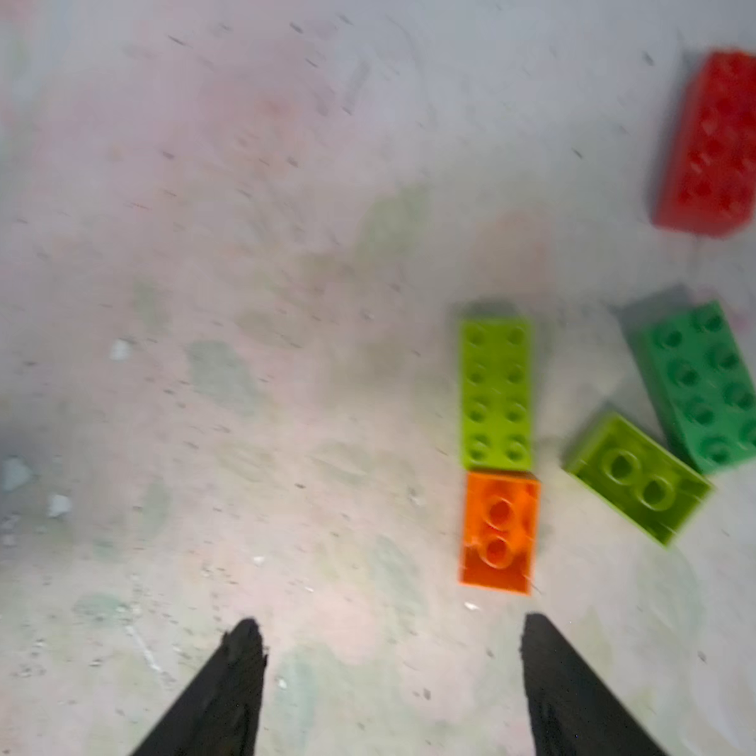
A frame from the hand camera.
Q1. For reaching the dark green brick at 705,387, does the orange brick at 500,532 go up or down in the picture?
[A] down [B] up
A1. [B] up

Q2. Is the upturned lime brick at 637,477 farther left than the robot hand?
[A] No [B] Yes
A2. [A] No

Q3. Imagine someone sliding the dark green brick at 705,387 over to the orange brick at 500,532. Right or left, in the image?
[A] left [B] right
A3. [A] left

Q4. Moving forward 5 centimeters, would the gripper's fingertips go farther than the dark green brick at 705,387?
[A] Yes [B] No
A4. [B] No

